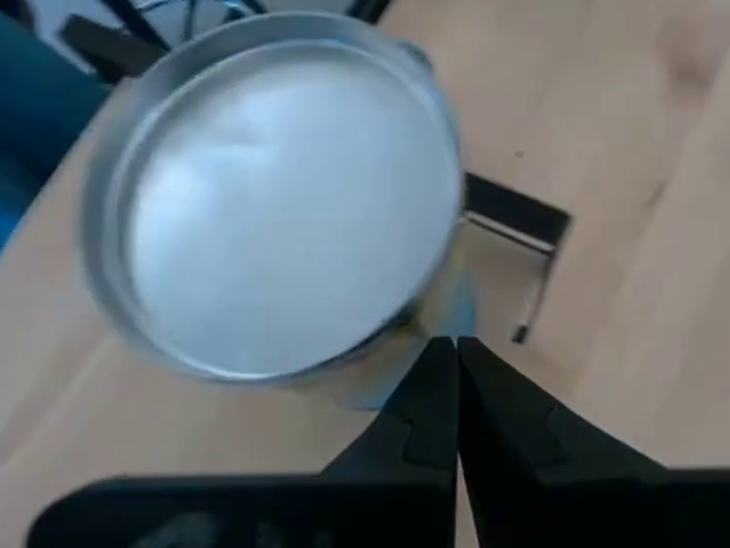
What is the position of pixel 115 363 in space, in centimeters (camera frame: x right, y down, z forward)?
(-9.0, 3.3, 19.7)

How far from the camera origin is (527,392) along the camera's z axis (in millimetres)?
77

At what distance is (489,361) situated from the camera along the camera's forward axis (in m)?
0.090

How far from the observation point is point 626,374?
285mm

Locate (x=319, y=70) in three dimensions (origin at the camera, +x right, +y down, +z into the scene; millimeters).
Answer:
(-10, -46, 119)

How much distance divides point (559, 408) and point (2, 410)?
20.9 cm

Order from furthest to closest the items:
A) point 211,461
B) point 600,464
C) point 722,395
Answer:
point 722,395 → point 211,461 → point 600,464

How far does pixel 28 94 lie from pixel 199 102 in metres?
0.695

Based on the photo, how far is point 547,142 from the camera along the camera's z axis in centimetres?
33.5

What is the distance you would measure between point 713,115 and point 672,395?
0.596 feet

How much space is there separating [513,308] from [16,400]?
183mm

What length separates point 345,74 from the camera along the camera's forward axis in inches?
4.63

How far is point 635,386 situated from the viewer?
0.282m

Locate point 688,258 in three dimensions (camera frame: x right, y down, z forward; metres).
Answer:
(0.193, -0.009, 0.293)

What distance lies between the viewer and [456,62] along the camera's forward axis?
369mm

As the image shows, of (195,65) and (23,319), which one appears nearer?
(195,65)

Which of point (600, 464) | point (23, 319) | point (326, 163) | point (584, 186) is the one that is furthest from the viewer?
point (584, 186)

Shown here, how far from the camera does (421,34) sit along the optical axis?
0.383 m

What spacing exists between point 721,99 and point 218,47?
331 millimetres

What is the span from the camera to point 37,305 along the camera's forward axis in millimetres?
212

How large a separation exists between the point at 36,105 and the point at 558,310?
27.60 inches

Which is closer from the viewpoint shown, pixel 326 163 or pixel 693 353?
pixel 326 163

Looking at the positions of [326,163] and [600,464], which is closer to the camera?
[600,464]
